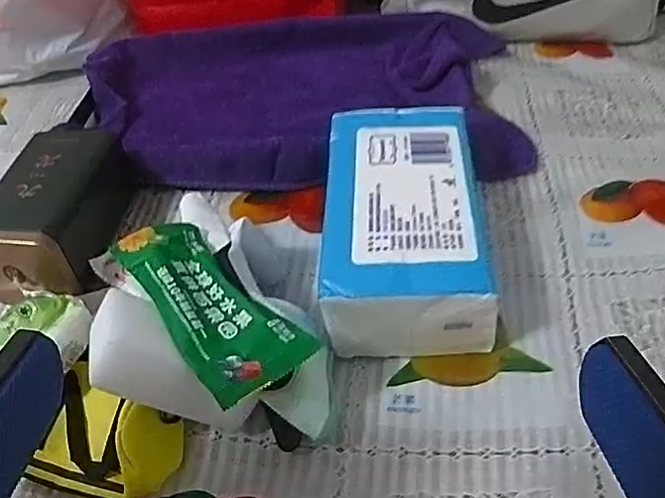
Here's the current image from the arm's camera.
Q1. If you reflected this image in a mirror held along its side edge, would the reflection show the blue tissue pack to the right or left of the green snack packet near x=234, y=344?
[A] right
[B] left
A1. [B]

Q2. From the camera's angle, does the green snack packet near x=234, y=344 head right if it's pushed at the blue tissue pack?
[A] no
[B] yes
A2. [B]

